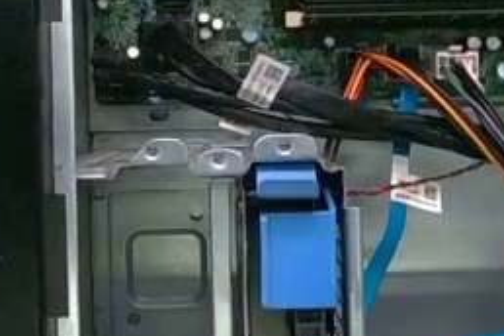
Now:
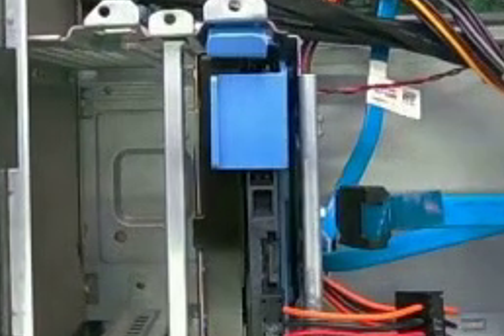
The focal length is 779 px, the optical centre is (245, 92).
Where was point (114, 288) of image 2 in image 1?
out of view
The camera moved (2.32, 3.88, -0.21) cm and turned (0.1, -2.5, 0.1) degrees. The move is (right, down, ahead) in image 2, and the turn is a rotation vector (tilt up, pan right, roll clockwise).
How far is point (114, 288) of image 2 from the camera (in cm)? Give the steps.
Match in image 1: out of view, so can't triangulate
Depth by eye ≈ 37.2 cm
